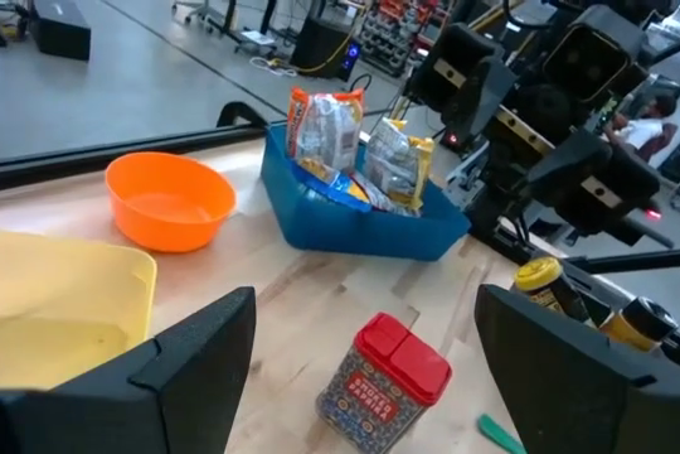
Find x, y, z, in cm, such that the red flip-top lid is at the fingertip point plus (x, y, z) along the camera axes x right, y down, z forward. (3.6, 6.3, 16.1)
